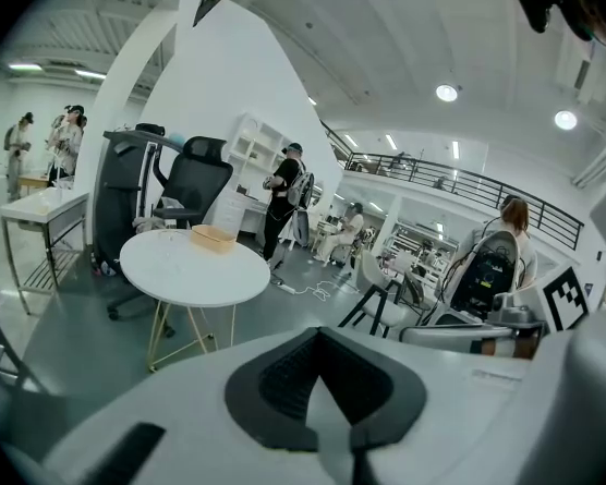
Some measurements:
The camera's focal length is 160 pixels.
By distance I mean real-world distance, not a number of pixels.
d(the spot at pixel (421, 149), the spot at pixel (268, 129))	522 cm
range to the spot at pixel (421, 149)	446 cm
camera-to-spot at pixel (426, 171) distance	406 cm
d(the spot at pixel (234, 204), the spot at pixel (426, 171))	532 cm
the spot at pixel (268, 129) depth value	238 cm
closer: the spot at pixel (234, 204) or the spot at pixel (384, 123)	the spot at pixel (234, 204)
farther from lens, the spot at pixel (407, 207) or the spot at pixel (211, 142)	the spot at pixel (407, 207)
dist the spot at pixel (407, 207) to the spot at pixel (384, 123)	302 cm
